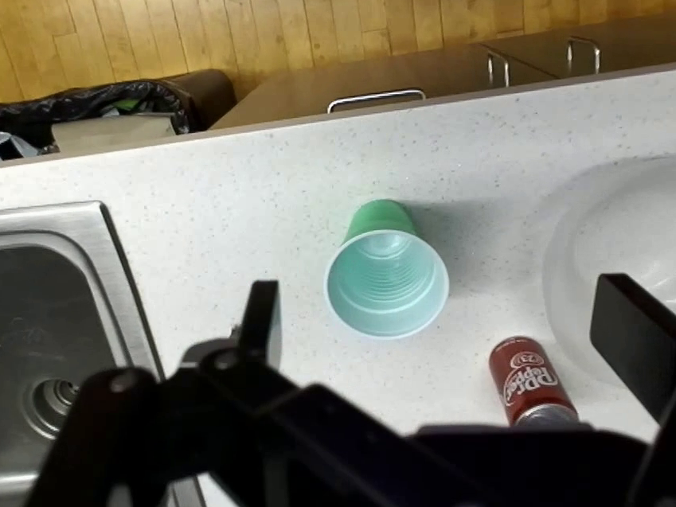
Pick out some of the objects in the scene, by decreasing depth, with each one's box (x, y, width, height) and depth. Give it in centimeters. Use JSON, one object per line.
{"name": "green plastic cup", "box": [324, 200, 125, 139], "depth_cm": 50.2}
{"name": "red soda can", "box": [489, 337, 89, 89], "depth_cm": 49.7}

